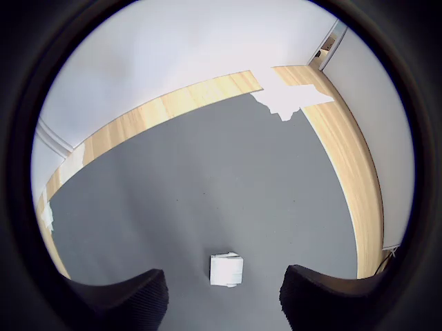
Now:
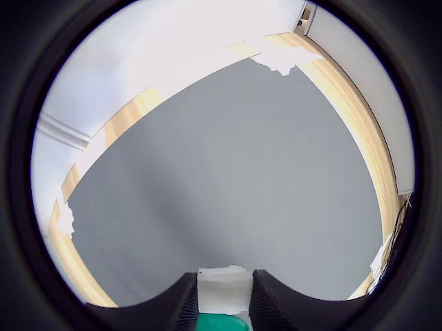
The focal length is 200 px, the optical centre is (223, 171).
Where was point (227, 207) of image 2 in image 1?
[192, 258]
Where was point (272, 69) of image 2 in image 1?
[272, 112]
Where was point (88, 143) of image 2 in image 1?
[70, 153]
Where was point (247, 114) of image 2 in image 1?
[231, 164]
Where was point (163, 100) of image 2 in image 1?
[145, 128]
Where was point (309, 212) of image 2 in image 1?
[278, 273]
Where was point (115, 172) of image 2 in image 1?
[90, 194]
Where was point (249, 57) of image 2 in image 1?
[250, 92]
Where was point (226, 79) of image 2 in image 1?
[216, 117]
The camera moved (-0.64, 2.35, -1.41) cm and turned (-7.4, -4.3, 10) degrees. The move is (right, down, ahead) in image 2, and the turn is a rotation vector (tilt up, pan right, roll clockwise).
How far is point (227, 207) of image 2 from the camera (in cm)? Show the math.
Match in image 1: (192, 258)
Lens distortion: too large to triangulate
Depth ≈ 16.2 cm
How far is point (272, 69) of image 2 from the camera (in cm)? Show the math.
Match in image 1: (272, 112)
Lens distortion: too large to triangulate
Depth ≈ 18.1 cm
